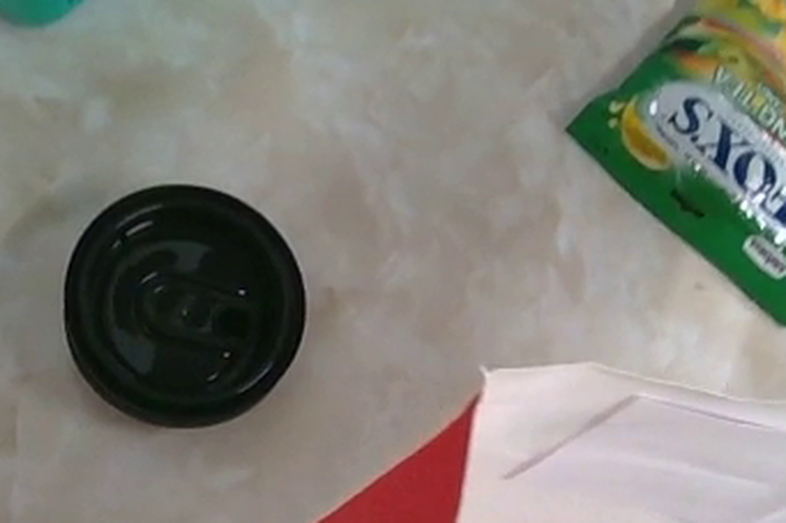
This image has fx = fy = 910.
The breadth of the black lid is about 8.8 cm.
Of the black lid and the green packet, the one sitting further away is the green packet.
